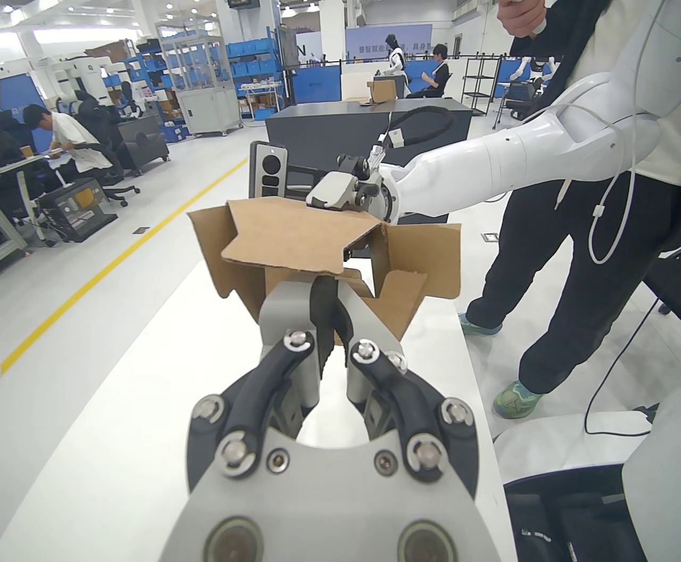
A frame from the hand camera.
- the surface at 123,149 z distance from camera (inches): 123.2
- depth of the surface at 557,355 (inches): 30.8
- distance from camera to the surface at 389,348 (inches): 3.6
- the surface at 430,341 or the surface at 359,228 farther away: surface at 430,341
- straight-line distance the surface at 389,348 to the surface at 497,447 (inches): 30.4
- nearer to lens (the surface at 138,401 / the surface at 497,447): surface at 138,401
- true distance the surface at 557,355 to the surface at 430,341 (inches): 26.9
